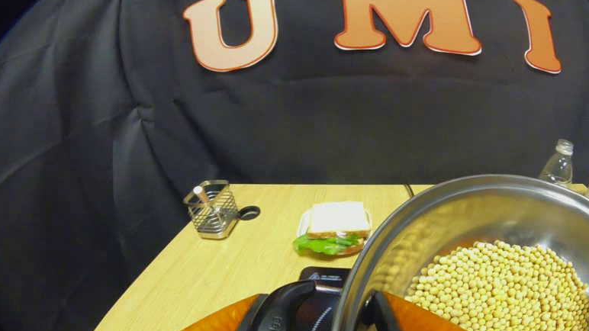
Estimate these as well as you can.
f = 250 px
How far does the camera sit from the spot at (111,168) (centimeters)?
59.2 cm.
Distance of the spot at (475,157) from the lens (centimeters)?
50.0 cm.
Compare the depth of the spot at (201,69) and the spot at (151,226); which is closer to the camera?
The spot at (201,69).
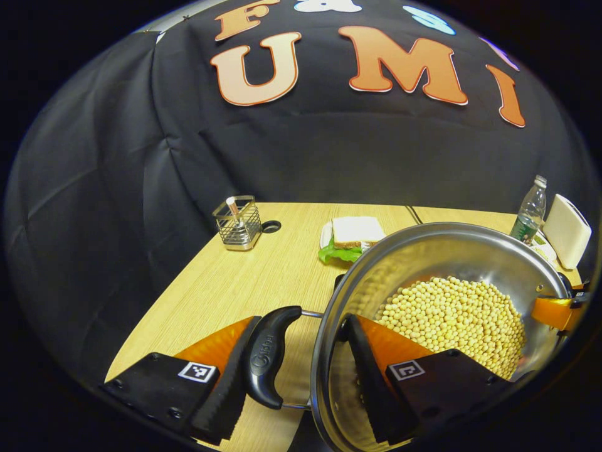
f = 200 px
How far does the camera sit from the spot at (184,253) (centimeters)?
67.8 cm.
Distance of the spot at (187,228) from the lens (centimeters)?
68.8 cm.
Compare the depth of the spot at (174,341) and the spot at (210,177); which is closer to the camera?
The spot at (174,341).
